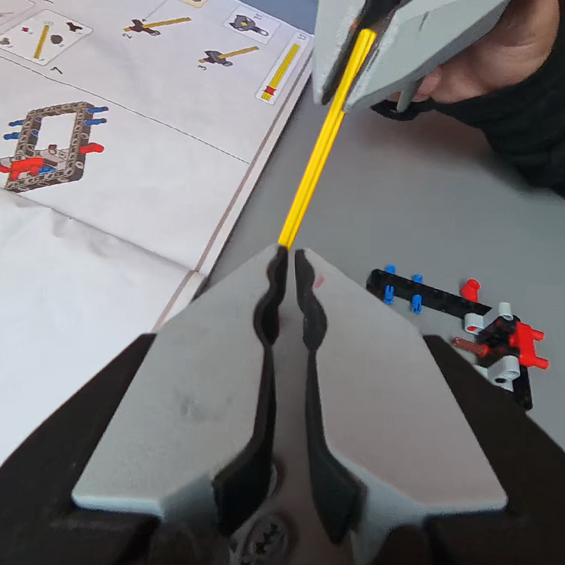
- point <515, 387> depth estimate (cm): 22.1
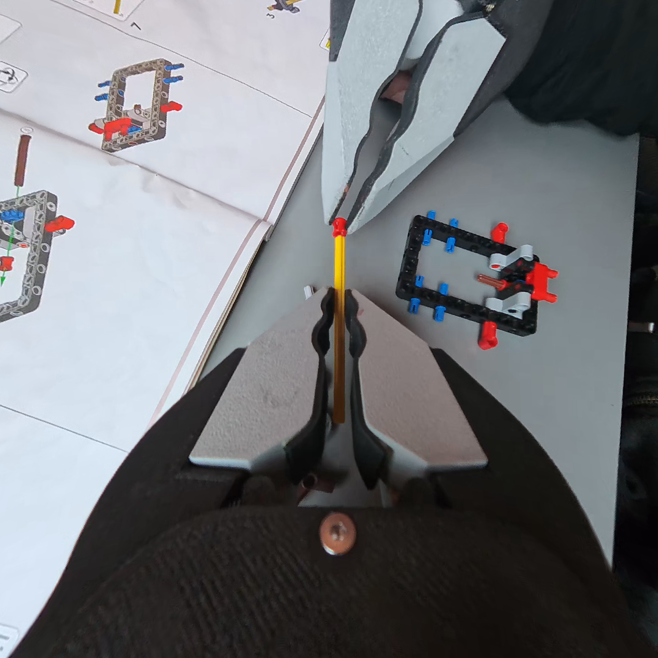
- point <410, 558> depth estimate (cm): 4.8
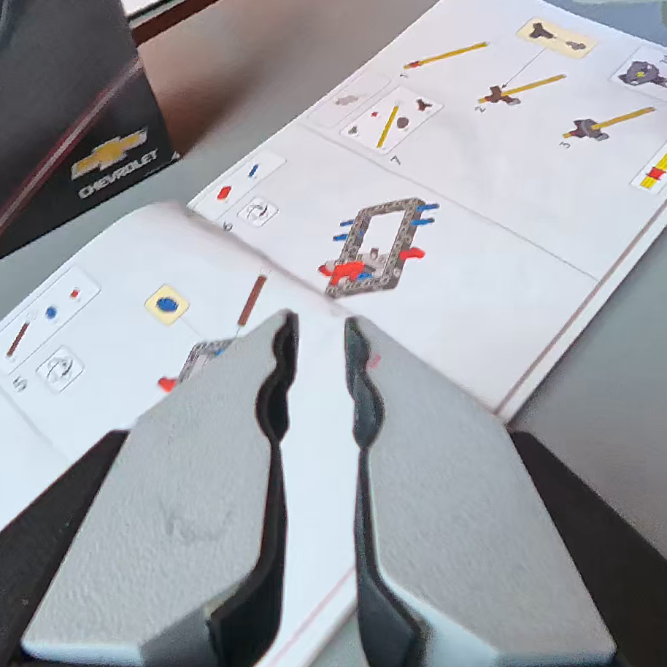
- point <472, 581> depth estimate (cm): 7.0
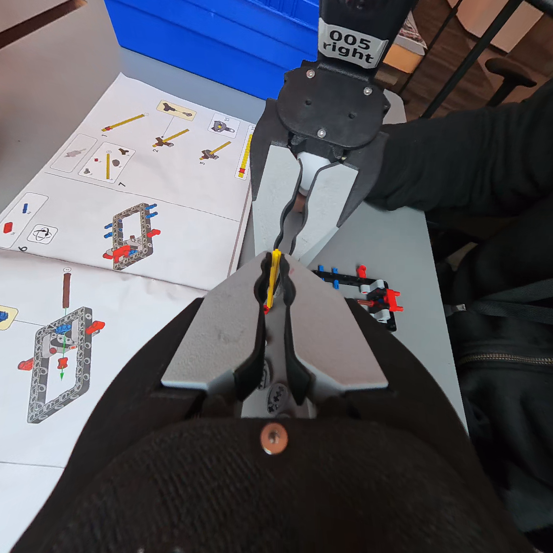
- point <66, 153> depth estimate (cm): 22.9
